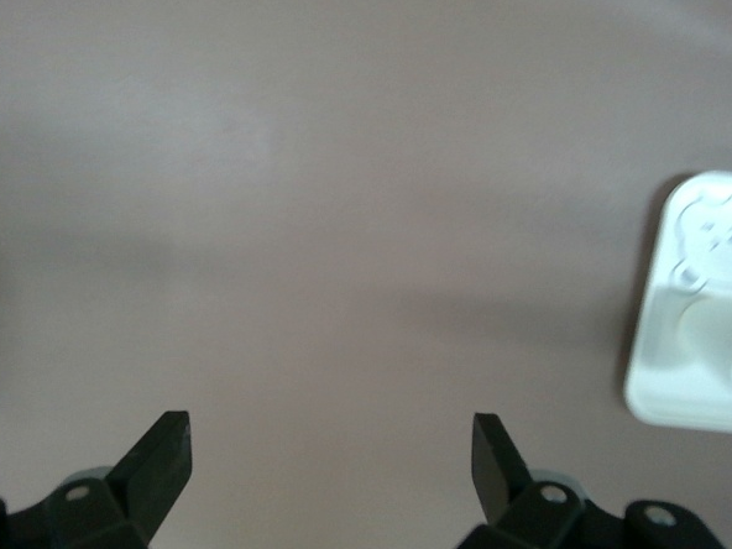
what sideways move puts the gripper in line with the tray seen at <690, 401>?
[1] right 31 cm [2] left 31 cm
[1] right 31 cm
How much does the wrist need to advance for the fingertips to be even with the tray seen at <690, 401>?
[1] 26 cm [2] 71 cm [3] 15 cm [4] 43 cm
[1] 26 cm
